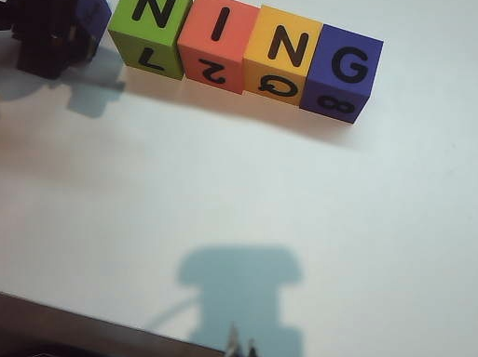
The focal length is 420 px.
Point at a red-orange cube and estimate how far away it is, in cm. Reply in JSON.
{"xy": [213, 40], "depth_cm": 32.7}
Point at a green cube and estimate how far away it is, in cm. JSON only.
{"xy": [151, 13], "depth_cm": 32.7}
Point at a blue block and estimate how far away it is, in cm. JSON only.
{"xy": [341, 73], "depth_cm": 33.1}
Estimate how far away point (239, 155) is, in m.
0.359
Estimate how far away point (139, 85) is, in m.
0.366
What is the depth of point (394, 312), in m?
0.339
